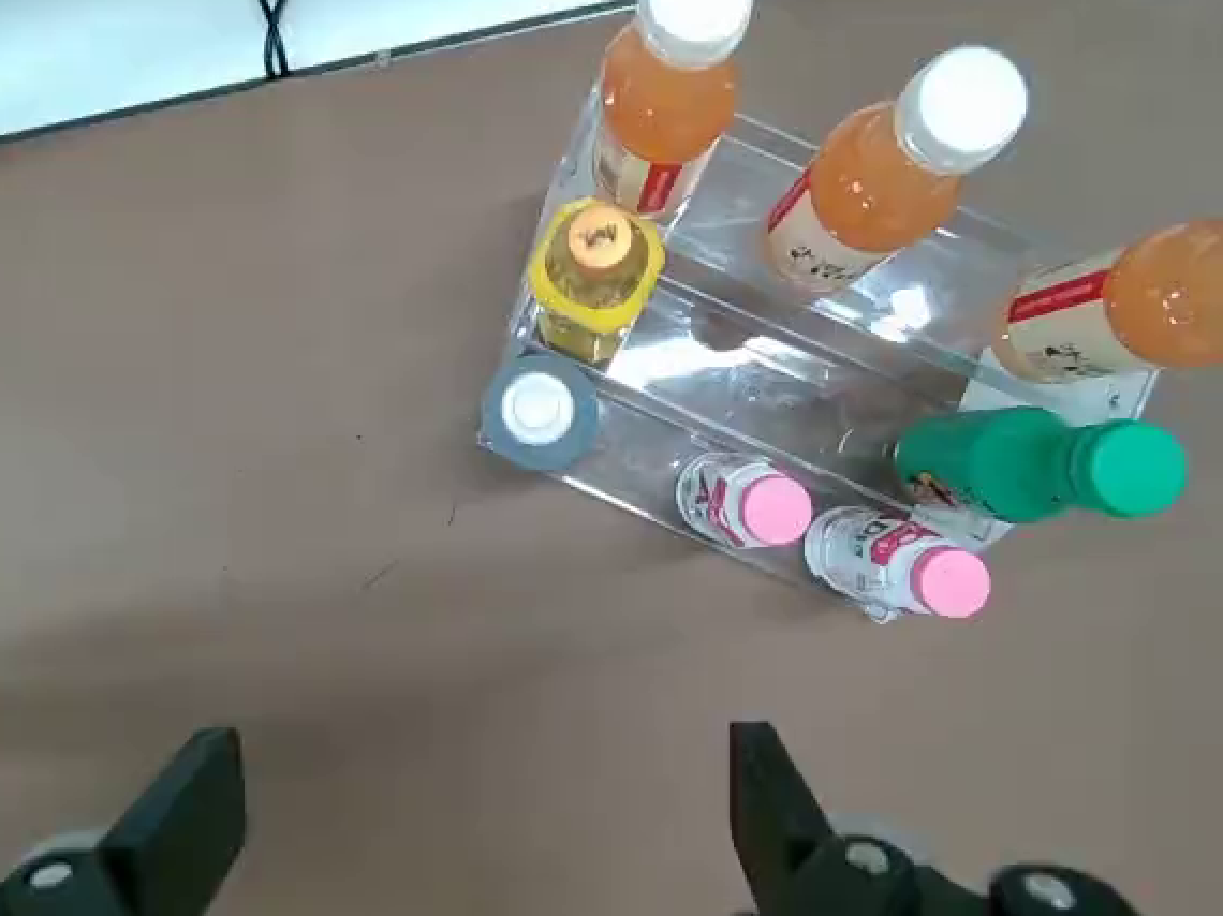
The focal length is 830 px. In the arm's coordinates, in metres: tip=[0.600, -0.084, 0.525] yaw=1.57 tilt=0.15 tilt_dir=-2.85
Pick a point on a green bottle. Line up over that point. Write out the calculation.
Green bottle: at (1015, 466)
Spot straight below the gripper: (561, 526)
Gap right in the image ≈ 0.247 m
Gap up in the image ≈ 0.046 m
Image right, in the arm's axes = (cos(yaw), sin(yaw)) = (cos(1.57), sin(1.57)) = (0.001, 1.000)
Image up, in the arm's axes = (-sin(yaw), cos(yaw)) = (-1.000, 0.001)
Move = gap right * image right + gap up * image up = 0.247 * (0.001, 1.000) + 0.046 * (-1.000, 0.001) = (-0.046, 0.247) m
New position = tip + move = (0.600, -0.084) + (-0.046, 0.247) = (0.554, 0.163) m
Length of the move = sqrt((-0.046)^2 + 0.247^2) = 0.251 m
Lined up before moving (within 0.02 m)? 0.251 >= 0.02, so no
